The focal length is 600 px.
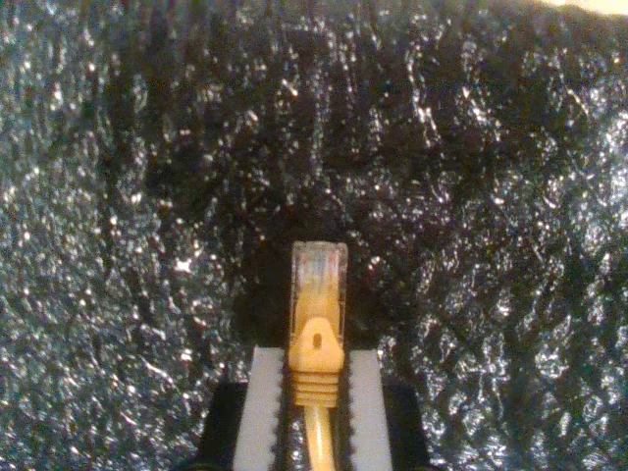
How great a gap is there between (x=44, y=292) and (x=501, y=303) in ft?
0.358

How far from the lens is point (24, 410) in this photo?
155 millimetres

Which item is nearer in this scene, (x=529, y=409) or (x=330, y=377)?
(x=330, y=377)

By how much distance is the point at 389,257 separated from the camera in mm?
141

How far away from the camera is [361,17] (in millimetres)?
121

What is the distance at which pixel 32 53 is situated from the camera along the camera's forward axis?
0.403ft

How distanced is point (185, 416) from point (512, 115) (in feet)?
0.362

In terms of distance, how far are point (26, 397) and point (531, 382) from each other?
0.427 feet

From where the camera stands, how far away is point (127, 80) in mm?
125

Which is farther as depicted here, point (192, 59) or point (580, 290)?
point (580, 290)

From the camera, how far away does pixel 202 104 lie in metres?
0.126

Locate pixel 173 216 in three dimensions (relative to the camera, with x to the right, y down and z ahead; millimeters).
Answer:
(-33, -4, 135)

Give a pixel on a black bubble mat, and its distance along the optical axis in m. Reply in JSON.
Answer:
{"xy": [129, 196], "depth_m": 0.135}

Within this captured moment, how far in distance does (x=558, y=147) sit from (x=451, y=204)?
2.6 centimetres

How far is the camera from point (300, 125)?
0.420ft

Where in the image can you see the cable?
(316, 338)

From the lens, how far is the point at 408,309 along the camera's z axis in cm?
14.7

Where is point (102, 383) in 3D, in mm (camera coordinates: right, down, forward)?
(-55, 38, 152)

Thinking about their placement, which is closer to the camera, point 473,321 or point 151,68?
point 151,68
